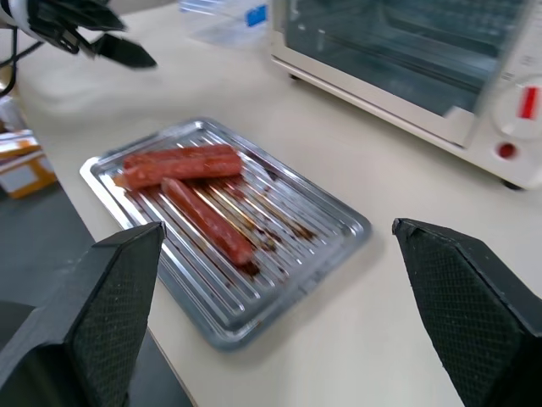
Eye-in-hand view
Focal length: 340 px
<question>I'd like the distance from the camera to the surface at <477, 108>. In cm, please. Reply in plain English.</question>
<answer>Roughly 27.3 cm from the viewpoint.</answer>
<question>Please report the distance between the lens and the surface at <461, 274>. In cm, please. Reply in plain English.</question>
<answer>Approximately 7.0 cm.</answer>
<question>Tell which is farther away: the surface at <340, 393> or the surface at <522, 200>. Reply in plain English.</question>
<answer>Looks like the surface at <522, 200>.</answer>
